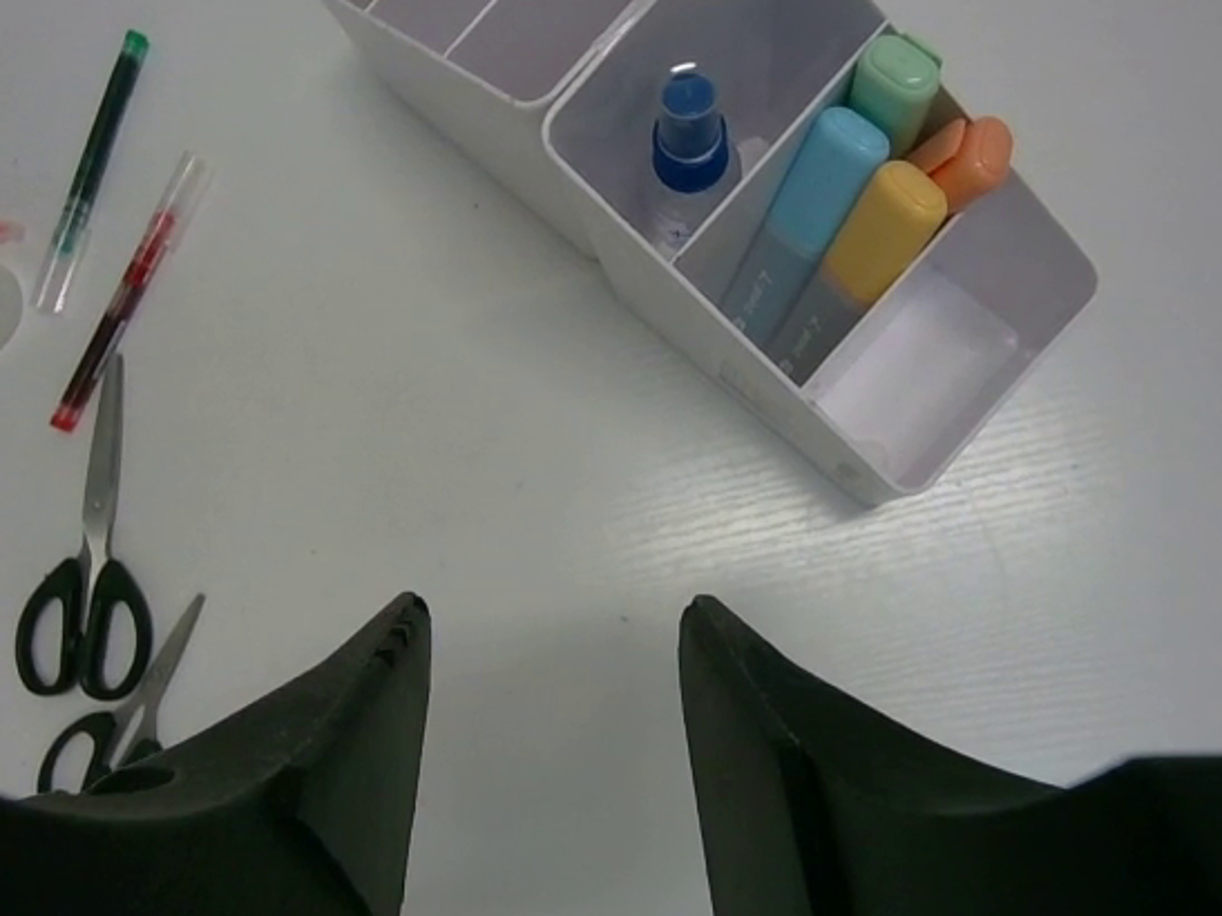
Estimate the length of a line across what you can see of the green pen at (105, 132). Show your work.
Physical size: about 13.9 cm
Endpoints: (44, 311), (140, 34)
Size in the image = sqrt((140 - 44)^2 + (311 - 34)^2) = 293 px
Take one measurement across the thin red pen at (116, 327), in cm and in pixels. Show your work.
Physical size: about 14.1 cm
Endpoints: (65, 431), (200, 160)
Size in the image = sqrt((200 - 65)^2 + (431 - 160)^2) = 303 px
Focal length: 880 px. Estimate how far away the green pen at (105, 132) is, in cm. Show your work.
Distance from the camera = focal length * physical size / size in the image = 880 * 13.9 / 293 = 41.7 cm
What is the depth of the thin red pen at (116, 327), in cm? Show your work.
Distance from the camera = focal length * physical size / size in the image = 880 * 14.1 / 303 = 41.0 cm
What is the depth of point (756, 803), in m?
0.089
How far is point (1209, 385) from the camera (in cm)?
32.4
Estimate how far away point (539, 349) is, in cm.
36.9
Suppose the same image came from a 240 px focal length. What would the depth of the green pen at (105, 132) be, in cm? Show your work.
Distance from the camera = focal length * physical size / size in the image = 240 * 13.9 / 293 = 11.4 cm
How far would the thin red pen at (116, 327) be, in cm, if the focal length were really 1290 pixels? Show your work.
Distance from the camera = focal length * physical size / size in the image = 1290 * 14.1 / 303 = 60.0 cm
